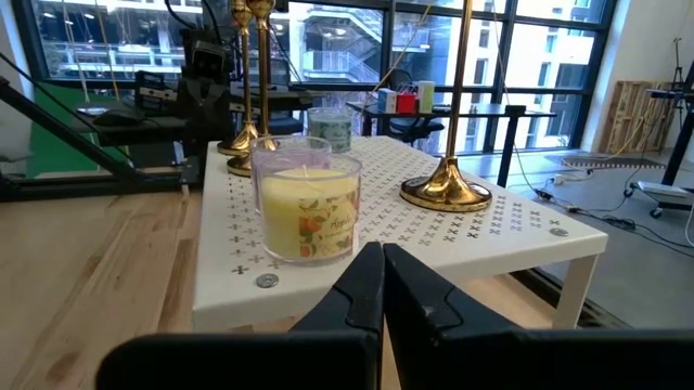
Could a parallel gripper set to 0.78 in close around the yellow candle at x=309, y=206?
No.
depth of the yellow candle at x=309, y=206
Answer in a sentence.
Looking through the camera, the yellow candle at x=309, y=206 is about 6.1 in away.
